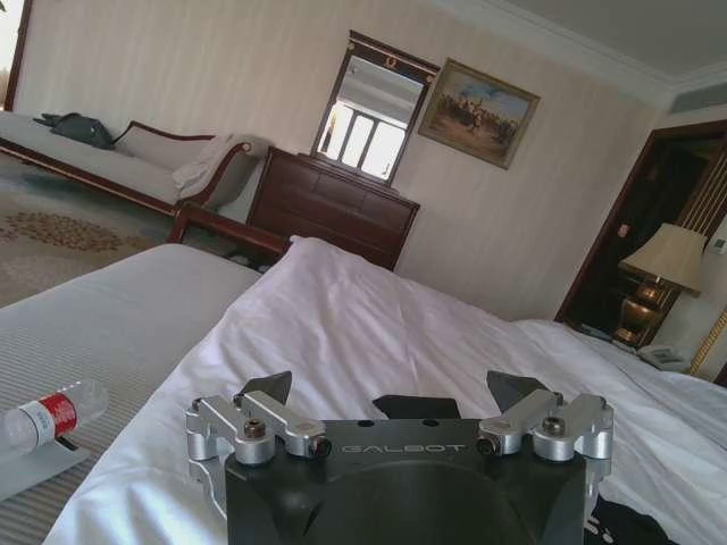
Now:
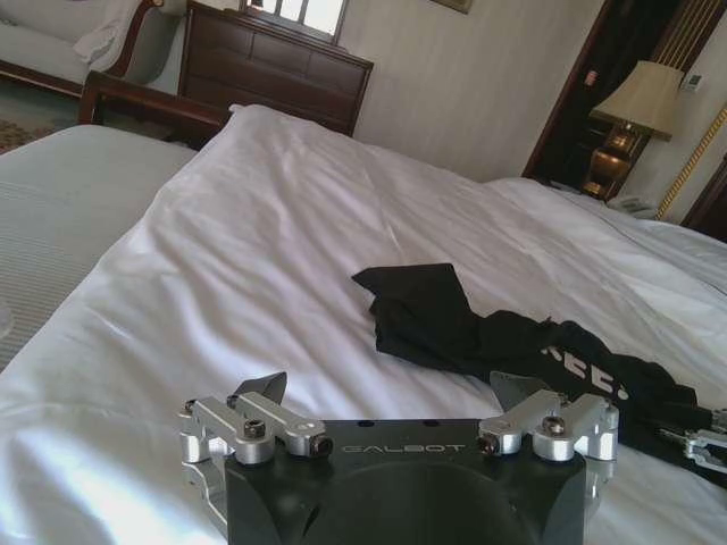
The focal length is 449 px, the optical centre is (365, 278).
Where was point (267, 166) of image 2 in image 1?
[315, 296]
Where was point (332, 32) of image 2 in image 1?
[386, 176]
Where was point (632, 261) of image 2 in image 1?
[645, 414]
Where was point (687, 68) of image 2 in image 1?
[711, 233]
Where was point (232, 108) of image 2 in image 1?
[292, 238]
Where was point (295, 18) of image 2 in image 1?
[355, 164]
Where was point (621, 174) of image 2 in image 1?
[653, 323]
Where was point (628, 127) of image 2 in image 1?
[657, 281]
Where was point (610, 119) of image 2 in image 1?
[638, 272]
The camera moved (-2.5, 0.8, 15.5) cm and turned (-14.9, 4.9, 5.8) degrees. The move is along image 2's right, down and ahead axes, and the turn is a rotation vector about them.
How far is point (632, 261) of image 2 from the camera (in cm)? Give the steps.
Same point in image 1: (645, 414)
Lens distortion: small
Corrected for the turn = (645, 414) rotated by (14.9, -4.9, -5.8) degrees = (591, 266)
Parallax in x = 591 - 632 = -41 px
Pixels from centre = 591 - 365 = 226 px
Depth = (focal length × move right - pixels from centre × move ahead) / parallax = (449 × (-2.5) - 226 × 15.5) / (-41) = (-1122.5 - 3503) / (-41) = -4625.5 / (-41) = 112.8 cm
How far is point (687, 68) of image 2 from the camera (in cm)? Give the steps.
Same point in image 1: (711, 233)
Lens distortion: small
Corrected for the turn = (711, 233) rotated by (14.9, -4.9, -5.8) degrees = (663, 82)
Parallax in x = 663 - 687 = -24 px
Pixels from centre = 663 - 365 = 298 px
Depth = (focal length × move right - pixels from centre × move ahead) / parallax = (449 × (-2.5) - 298 × 15.5) / (-24) = (-1122.5 - 4619) / (-24) = -5741.5 / (-24) = 239.2 cm
